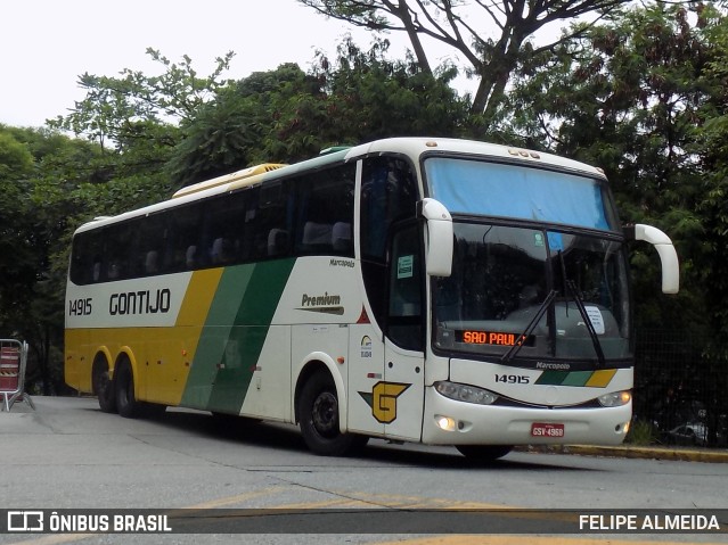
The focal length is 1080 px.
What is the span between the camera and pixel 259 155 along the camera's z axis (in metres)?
21.6

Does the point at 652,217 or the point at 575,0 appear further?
the point at 575,0

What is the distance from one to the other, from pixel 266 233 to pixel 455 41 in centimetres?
993

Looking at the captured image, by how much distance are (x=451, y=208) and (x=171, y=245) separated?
23.4 feet

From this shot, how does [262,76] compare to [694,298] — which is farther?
[262,76]

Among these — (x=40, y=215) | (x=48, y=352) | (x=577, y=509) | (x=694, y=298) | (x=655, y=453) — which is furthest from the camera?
(x=48, y=352)

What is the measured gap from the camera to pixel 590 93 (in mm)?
19205

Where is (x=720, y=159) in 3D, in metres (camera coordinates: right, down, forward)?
(5.78, -1.83, 17.44)

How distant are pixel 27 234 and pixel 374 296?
2631 cm

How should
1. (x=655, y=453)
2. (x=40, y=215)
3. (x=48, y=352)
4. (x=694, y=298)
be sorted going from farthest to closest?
(x=48, y=352) > (x=40, y=215) > (x=694, y=298) > (x=655, y=453)

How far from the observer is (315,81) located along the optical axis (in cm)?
2186

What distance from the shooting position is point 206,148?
2350 centimetres

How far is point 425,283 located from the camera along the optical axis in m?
10.8

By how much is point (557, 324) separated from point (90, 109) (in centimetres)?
2504

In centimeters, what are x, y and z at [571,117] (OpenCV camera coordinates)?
(371, -277, 1928)

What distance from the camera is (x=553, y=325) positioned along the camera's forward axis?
436 inches

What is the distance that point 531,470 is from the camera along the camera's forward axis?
38.1 ft

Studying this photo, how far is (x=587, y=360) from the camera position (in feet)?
36.9

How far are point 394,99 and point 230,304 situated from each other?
6.27 m

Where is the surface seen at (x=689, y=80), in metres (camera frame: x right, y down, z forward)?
(5.67, -3.35, 18.74)

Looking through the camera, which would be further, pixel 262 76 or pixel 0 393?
pixel 262 76

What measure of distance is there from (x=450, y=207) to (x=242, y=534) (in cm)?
507

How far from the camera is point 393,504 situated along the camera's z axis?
26.4ft
